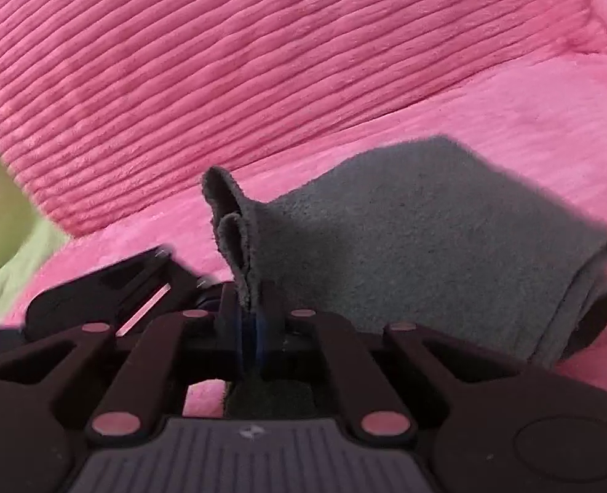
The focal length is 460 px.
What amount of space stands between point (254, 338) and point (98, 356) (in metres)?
0.039

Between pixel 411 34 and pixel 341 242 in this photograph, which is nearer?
pixel 341 242

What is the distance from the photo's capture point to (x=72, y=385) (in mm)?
66

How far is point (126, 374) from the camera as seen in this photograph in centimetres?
7.1

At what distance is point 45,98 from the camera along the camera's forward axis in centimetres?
45.0

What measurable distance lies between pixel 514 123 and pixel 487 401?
377 mm

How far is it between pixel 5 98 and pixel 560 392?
1.899 feet

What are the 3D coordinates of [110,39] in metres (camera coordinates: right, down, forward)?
(-0.206, -0.221, 0.430)

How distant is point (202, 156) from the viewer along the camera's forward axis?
0.504 m

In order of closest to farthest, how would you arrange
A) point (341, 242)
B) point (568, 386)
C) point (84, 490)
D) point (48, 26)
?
point (84, 490) < point (568, 386) < point (341, 242) < point (48, 26)

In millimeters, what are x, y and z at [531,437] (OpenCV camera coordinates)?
(33, 28, 56)

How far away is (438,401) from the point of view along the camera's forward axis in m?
0.069

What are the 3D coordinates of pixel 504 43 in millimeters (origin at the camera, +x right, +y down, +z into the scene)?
(239, -227, 463)

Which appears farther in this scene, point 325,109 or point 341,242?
point 325,109

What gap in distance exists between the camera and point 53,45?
0.424 metres

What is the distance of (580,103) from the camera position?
0.357 m

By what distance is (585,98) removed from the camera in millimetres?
360

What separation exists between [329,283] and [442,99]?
1.266ft

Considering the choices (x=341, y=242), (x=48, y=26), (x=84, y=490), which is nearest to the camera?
(x=84, y=490)

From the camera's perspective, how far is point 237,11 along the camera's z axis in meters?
0.431

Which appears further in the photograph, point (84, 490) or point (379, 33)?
point (379, 33)

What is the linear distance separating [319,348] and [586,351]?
0.540 feet

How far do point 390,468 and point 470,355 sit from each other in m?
0.037
